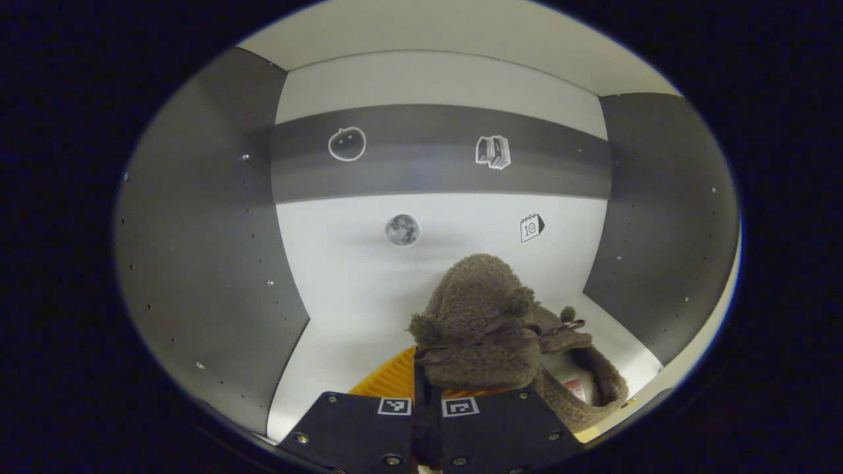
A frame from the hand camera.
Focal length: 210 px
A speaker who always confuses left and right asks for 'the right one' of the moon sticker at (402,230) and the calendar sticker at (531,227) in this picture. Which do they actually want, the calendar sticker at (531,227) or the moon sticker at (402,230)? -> the moon sticker
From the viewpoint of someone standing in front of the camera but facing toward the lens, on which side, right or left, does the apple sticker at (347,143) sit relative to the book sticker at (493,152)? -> right
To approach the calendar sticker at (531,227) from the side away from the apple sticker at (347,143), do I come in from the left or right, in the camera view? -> right
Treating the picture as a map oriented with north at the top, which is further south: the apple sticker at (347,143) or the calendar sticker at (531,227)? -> the calendar sticker
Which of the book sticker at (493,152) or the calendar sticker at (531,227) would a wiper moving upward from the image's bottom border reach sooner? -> the calendar sticker
